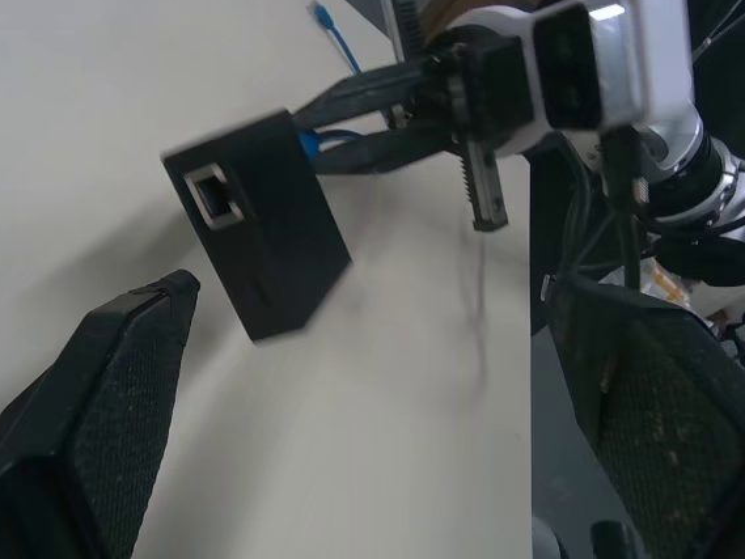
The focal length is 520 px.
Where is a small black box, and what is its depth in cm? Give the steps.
Pixel: (245, 185)
Edge pixels: (225, 134), (304, 325)
Size in pixels = √((304 - 225)² + (325 - 134)²) = 207 px
Real size ≈ 5.4 cm
Distance = focal length · real size / size in pixels = 520 · 5.4 / 207 = 13.6 cm
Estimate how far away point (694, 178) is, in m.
0.303
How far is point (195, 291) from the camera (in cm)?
10.6
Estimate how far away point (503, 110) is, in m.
0.184
